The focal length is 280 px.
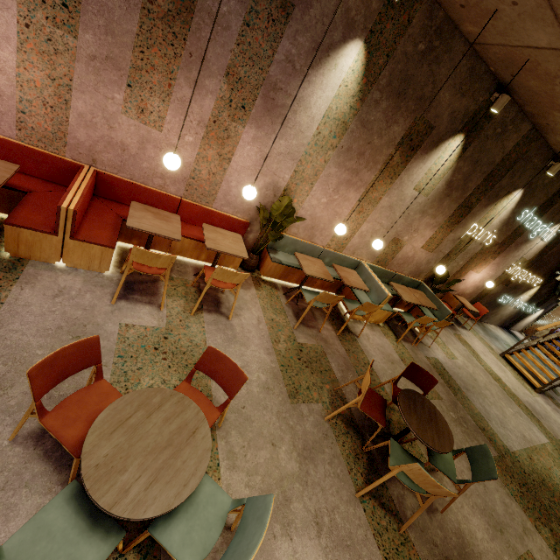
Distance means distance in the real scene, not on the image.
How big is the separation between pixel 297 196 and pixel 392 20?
2604 millimetres

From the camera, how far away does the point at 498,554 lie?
3.31 meters

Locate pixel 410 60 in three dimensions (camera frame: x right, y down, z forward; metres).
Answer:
(1.89, -3.17, 4.05)

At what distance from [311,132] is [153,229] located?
2.77 m

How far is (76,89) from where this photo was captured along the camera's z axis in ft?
10.8

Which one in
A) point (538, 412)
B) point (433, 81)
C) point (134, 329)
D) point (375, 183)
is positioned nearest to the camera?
point (134, 329)

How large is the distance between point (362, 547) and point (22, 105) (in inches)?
233

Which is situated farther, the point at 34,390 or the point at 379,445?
the point at 379,445

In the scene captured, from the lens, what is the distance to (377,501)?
3.06m

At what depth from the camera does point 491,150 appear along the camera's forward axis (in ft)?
18.1

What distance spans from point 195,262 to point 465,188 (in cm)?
578

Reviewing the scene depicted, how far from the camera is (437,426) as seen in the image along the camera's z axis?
330cm

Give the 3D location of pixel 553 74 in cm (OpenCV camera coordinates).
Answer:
(353, -265, 362)

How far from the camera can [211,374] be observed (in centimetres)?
249

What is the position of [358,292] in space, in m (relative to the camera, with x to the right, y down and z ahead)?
(1.66, 0.27, 5.94)

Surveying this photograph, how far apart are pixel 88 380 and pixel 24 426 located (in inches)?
19.1

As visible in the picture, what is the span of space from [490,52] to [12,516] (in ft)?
23.1

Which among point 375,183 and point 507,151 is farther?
point 507,151

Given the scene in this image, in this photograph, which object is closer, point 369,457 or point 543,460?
point 369,457

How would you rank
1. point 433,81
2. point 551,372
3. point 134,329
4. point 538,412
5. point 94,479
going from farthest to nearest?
point 551,372, point 538,412, point 433,81, point 134,329, point 94,479

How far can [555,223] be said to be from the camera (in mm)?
7738

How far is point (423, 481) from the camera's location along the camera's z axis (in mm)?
2660

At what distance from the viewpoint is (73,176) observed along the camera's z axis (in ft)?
12.3
